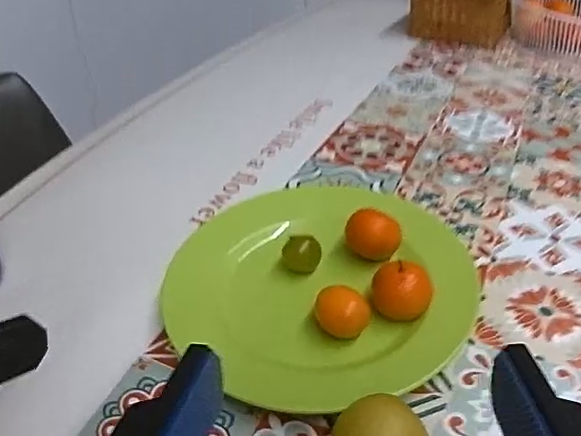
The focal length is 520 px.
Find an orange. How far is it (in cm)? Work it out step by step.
Location: (370, 231)
Edge pixels: (346, 223), (398, 246)
Span in the image = √((398 − 346)² + (246 − 223)²) = 57 px
True span ≈ 4.2 cm
Distance from the camera = focal length × true span ÷ span in the image = 520 × 4.2 ÷ 57 = 38.3 cm
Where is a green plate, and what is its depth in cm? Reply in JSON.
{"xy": [230, 296], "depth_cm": 35.9}
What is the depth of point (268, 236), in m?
0.407
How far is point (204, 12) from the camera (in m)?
1.429
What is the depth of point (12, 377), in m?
0.119
